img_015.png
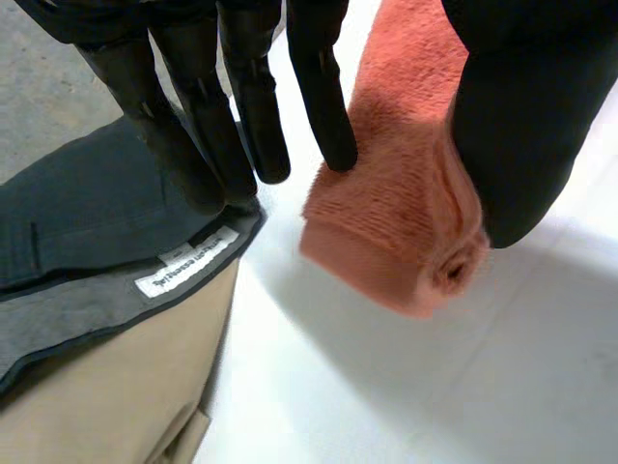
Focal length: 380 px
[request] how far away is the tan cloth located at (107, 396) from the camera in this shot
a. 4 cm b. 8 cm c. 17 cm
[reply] c. 17 cm
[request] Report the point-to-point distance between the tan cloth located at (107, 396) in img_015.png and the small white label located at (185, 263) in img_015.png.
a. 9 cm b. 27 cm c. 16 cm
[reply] a. 9 cm
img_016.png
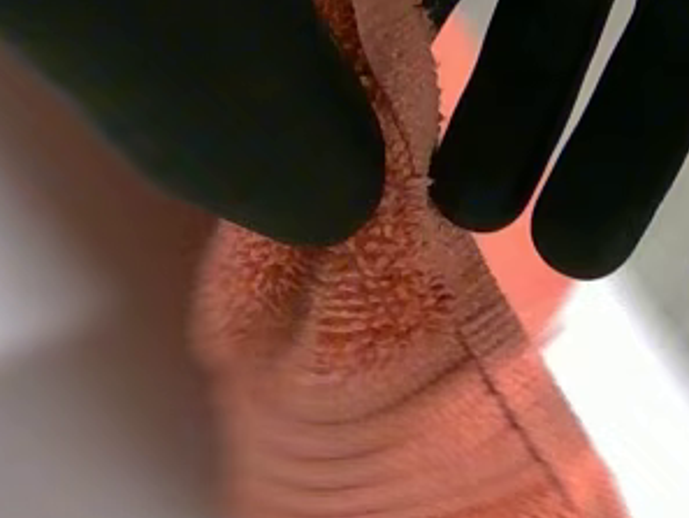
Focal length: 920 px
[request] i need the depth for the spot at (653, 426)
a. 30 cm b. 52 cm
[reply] b. 52 cm
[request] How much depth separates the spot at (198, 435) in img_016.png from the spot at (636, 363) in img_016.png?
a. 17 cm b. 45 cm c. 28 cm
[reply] c. 28 cm
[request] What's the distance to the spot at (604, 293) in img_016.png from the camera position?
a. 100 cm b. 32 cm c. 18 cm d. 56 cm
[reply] d. 56 cm
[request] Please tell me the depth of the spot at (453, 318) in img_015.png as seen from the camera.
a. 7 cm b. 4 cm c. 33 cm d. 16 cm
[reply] d. 16 cm
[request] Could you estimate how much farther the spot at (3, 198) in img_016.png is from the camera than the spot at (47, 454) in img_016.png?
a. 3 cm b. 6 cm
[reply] b. 6 cm
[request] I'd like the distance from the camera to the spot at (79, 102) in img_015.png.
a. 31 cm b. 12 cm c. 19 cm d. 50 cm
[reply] d. 50 cm
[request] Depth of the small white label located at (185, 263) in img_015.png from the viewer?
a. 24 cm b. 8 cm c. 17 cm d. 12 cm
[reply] a. 24 cm
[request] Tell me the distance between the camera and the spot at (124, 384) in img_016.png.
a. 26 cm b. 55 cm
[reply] a. 26 cm
